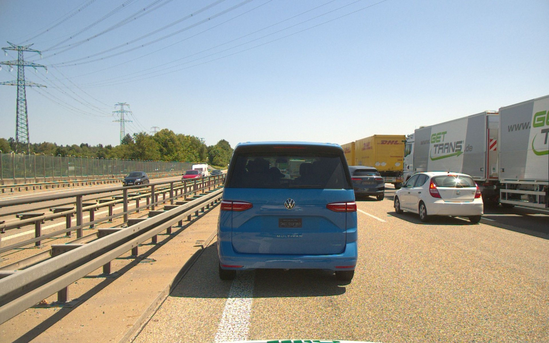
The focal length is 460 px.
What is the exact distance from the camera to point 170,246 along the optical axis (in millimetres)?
8540

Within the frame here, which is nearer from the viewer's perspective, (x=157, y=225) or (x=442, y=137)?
(x=157, y=225)

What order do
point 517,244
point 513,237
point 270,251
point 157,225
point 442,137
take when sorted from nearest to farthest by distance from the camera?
point 270,251 < point 157,225 < point 517,244 < point 513,237 < point 442,137

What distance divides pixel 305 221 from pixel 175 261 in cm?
263

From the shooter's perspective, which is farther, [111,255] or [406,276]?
[406,276]

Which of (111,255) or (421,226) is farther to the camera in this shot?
(421,226)

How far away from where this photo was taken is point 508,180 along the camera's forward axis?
51.9 feet

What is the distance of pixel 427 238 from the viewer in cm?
1051

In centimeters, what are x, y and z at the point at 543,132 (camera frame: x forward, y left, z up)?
(1374, -787, 104)

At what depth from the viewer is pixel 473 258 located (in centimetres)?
815

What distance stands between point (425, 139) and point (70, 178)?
4567 centimetres

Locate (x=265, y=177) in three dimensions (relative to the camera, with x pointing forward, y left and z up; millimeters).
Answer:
(5781, 174, -102)

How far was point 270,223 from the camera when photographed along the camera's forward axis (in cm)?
565

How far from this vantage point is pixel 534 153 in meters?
14.2

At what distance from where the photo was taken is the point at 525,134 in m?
14.7

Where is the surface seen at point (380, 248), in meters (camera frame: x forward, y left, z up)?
(9.14, -2.01, -1.50)

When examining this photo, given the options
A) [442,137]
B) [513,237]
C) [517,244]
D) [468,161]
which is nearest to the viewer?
[517,244]

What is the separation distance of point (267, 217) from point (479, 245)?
19.3 ft

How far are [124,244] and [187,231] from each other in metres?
4.81

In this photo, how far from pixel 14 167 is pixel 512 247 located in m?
45.0

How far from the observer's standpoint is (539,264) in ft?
25.3

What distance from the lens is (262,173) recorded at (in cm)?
586

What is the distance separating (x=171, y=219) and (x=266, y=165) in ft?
12.1
